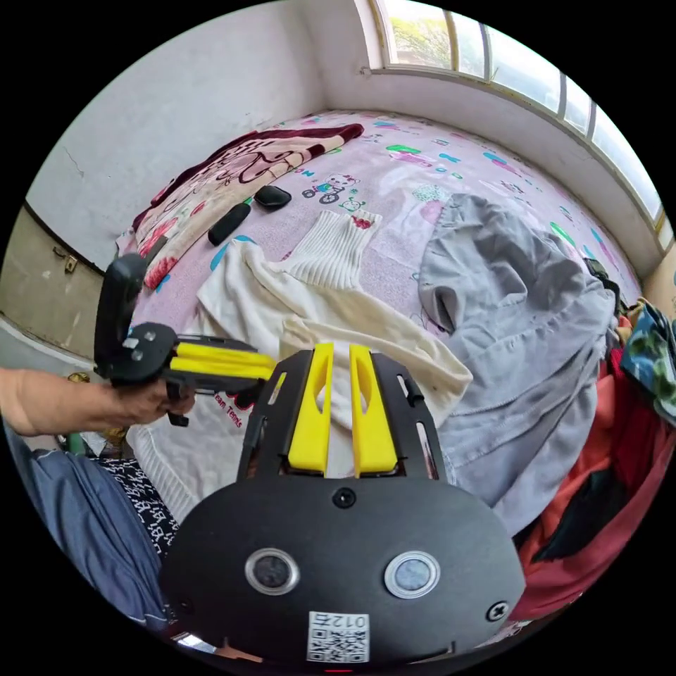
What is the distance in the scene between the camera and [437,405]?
0.282 m

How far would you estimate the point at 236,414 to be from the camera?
331 mm

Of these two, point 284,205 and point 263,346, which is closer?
point 263,346

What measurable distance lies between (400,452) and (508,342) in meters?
0.380

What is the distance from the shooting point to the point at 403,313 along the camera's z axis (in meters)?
0.364

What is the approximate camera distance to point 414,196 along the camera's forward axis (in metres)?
0.487

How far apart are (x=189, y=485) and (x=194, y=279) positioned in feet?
1.819

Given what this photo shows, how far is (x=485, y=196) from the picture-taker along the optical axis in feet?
1.550

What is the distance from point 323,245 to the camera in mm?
450

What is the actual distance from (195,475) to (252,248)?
0.546 m

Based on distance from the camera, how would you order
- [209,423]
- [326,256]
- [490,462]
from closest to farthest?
[490,462] < [209,423] < [326,256]

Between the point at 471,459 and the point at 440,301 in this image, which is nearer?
the point at 471,459

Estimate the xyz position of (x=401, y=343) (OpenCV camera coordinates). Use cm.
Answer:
(10.4, -0.1, 32.3)

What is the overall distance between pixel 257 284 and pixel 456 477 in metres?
0.529

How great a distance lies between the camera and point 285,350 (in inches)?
12.97

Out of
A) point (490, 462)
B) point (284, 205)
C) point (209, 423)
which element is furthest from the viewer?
point (284, 205)

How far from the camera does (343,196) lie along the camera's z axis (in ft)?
1.692

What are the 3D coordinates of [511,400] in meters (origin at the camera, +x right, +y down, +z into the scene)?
(0.303, 0.099, 0.260)

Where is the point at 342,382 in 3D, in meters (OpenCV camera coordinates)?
(0.004, 0.063, 0.321)

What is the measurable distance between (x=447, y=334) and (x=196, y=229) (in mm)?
838

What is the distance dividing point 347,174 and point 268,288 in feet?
1.865

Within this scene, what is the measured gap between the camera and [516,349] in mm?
289
